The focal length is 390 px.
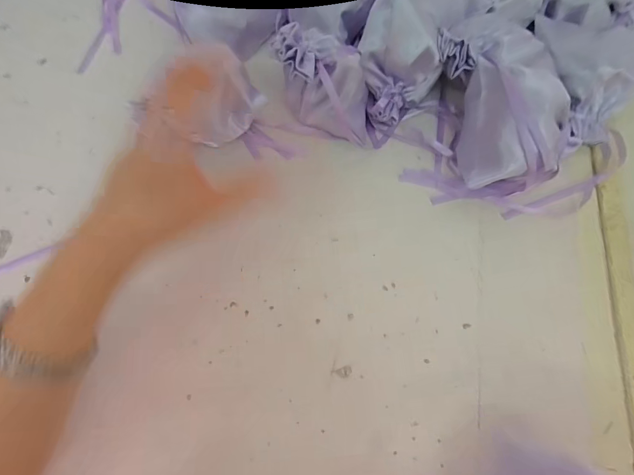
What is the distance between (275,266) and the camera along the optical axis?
343 mm

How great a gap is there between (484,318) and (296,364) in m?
0.16

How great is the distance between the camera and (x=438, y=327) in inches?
12.82

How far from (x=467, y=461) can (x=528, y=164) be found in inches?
9.35

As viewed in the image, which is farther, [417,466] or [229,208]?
[229,208]

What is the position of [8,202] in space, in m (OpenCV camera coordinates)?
(-0.286, -0.033, 0.360)

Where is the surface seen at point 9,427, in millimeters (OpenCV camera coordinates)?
(-174, 108, 220)

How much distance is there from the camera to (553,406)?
0.30 meters

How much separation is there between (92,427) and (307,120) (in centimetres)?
31.5

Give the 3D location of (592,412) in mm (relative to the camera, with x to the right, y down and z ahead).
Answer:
(212, 135, 300)

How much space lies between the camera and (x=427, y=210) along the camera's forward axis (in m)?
0.36

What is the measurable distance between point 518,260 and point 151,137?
312mm

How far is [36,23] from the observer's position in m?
0.45

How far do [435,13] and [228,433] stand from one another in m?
0.42

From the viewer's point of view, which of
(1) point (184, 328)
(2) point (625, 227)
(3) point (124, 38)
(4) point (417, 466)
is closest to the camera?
(4) point (417, 466)

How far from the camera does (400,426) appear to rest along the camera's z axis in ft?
0.97

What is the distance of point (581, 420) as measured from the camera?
296mm

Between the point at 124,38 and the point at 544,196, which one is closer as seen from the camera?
the point at 544,196

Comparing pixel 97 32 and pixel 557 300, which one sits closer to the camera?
pixel 557 300

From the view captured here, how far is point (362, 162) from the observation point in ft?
1.26

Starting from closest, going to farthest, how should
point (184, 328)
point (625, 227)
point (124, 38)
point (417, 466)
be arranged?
point (417, 466)
point (184, 328)
point (625, 227)
point (124, 38)

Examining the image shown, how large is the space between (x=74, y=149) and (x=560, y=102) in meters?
0.45

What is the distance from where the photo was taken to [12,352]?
215 mm
